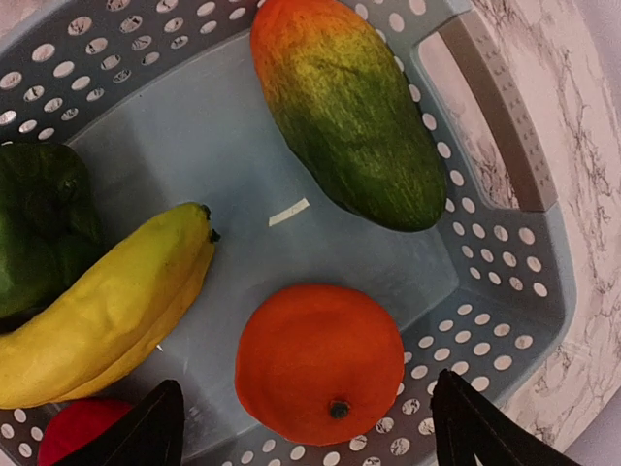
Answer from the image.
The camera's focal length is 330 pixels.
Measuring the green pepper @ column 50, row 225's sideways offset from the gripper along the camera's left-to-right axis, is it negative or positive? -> Negative.
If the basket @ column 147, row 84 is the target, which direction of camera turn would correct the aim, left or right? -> Left.
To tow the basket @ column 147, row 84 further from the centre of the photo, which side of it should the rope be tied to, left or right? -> Left.
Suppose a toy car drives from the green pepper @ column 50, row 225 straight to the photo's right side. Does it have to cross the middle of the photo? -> Yes.
